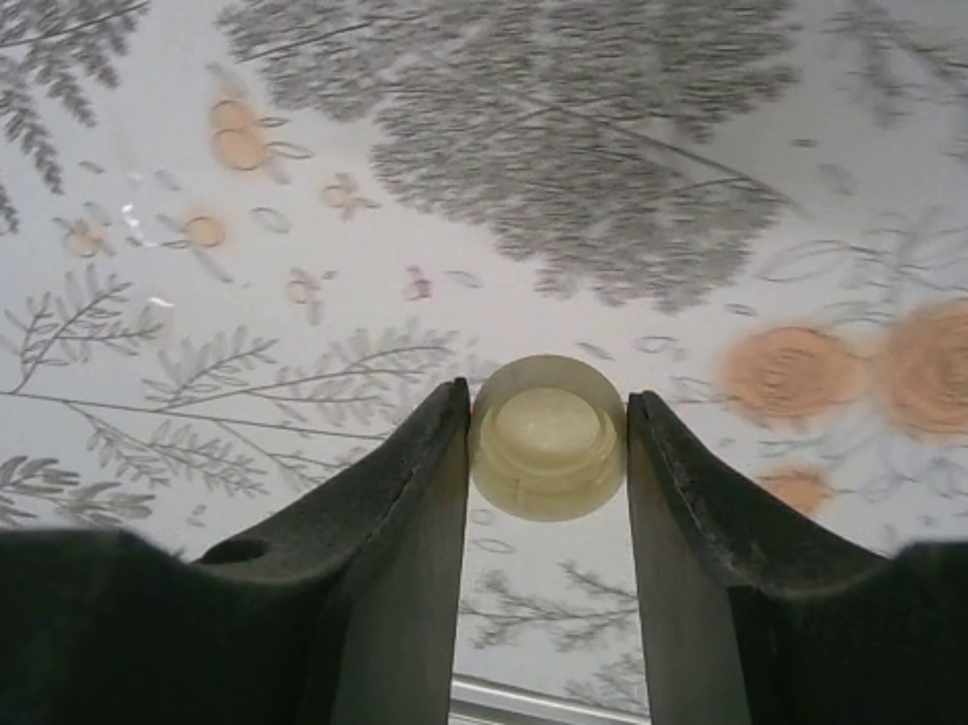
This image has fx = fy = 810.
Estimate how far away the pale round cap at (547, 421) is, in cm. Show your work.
Physical size ≈ 2.9 cm
Endpoints: (543, 520), (550, 356)
Size in the image = sqrt((550 - 543)^2 + (520 - 356)^2) = 164 px
Depth = focal length * physical size / size in the image = 810 * 2.9 / 164 = 14.3 cm
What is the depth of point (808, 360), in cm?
19.8
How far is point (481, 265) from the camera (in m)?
0.194
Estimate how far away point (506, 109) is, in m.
0.176
